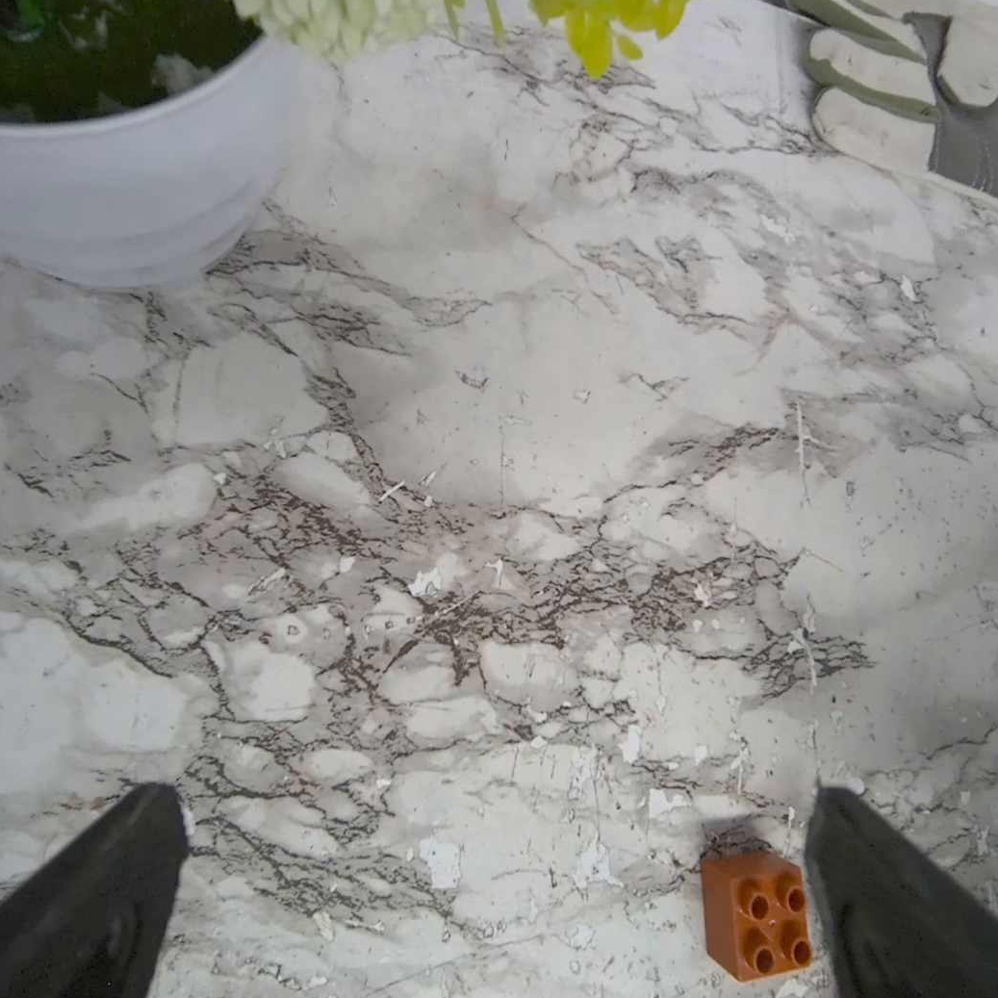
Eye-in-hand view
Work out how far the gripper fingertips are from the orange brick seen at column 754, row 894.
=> The gap is 7.8 in.
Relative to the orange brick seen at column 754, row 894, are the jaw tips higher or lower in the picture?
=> In the picture, the jaw tips appear higher than the orange brick seen at column 754, row 894.
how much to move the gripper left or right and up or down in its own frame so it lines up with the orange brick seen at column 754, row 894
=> It's 3.9 in to the right and 6.1 in down.
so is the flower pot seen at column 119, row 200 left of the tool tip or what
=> Yes.
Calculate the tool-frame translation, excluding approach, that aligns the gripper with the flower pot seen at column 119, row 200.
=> To line the gripper up with the flower pot seen at column 119, row 200 in its own frame, it should move 3.4 in to the left and 2.7 in up.
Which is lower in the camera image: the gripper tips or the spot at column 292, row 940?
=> In the camera image, the spot at column 292, row 940 appears lower than the gripper tips.
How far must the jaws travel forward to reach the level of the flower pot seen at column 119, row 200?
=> 3.8 in ahead.
